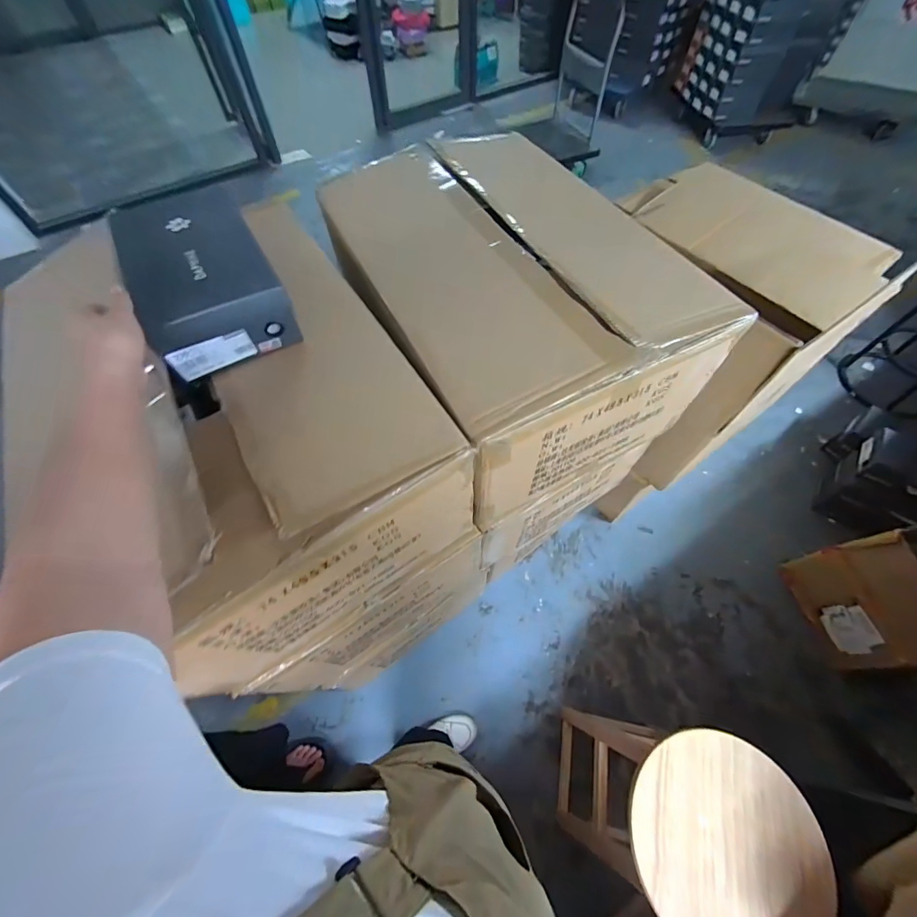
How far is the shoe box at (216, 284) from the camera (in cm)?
58.9
